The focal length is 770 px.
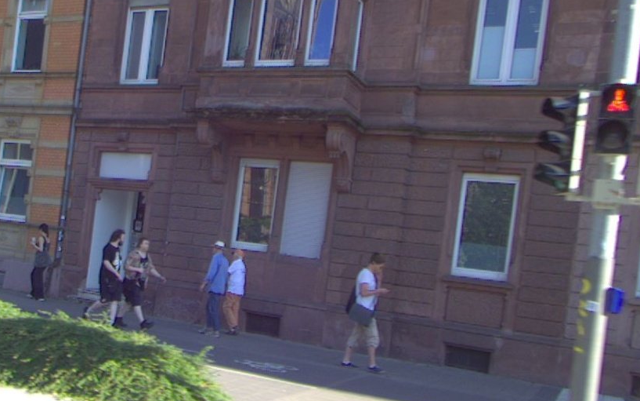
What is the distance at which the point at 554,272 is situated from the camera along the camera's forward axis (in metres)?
14.6

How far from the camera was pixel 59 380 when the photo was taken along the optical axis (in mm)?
7383

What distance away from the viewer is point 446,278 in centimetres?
1512

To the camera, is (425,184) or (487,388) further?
(425,184)

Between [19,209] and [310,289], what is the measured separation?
27.4 feet

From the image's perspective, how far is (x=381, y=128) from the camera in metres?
15.5

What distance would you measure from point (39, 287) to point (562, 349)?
1071cm

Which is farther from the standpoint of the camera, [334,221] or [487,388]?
[334,221]

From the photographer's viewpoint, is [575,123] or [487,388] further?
[487,388]

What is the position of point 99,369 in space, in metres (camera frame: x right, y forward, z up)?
(-2.20, 7.46, -1.63)

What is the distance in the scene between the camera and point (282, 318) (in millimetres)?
15775

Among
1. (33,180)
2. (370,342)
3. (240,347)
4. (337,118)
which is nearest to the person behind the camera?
(370,342)

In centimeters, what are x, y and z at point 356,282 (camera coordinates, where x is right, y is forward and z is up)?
(55, 1282, -129)

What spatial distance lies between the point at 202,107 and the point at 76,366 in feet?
29.2

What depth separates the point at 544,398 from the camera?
41.6ft

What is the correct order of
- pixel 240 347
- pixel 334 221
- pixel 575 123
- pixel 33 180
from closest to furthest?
pixel 575 123
pixel 240 347
pixel 334 221
pixel 33 180

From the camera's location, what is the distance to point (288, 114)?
588 inches

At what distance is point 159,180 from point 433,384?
799 cm

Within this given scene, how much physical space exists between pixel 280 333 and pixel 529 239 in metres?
4.93

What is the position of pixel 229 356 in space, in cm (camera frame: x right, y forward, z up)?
(-145, 1228, -240)

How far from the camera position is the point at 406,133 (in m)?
15.3

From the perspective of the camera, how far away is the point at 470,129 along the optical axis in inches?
603

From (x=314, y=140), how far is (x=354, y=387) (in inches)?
250
